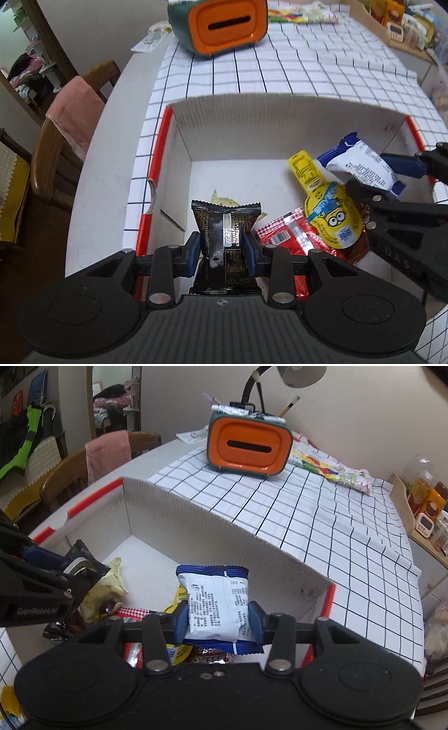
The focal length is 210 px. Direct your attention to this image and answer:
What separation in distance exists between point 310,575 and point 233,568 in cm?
7.5

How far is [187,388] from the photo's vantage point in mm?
715

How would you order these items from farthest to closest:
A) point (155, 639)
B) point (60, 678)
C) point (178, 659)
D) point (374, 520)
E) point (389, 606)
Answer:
point (374, 520), point (389, 606), point (178, 659), point (155, 639), point (60, 678)

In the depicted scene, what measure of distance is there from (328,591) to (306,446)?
704mm

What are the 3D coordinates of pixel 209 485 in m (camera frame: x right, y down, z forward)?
(-0.022, -0.156, 0.436)

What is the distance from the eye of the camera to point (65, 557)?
0.539 ft

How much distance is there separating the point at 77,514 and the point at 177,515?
122 millimetres

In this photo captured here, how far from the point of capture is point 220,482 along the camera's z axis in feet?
1.465

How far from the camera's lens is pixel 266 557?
200 millimetres

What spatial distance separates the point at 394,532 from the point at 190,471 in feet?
1.922

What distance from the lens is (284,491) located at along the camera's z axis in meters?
0.461

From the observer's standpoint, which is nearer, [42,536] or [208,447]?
[42,536]

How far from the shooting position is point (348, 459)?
0.659m

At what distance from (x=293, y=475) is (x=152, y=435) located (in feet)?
1.577

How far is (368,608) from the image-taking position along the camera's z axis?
0.935 feet

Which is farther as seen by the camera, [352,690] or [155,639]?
[155,639]

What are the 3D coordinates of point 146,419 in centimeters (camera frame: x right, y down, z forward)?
(-40.6, -75.9, 91.3)

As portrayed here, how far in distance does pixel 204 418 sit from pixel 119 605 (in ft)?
2.926

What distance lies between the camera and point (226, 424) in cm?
38.2

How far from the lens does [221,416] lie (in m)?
0.363

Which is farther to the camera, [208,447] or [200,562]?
[208,447]

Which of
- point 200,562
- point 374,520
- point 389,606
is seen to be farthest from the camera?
point 374,520

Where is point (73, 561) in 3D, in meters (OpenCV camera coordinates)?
(-0.138, 0.004, 0.161)
